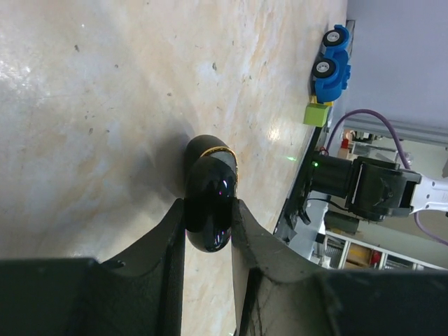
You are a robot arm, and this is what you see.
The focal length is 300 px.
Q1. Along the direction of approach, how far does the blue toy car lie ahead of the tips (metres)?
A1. 0.258 m.

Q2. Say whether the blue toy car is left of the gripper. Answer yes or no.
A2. No.

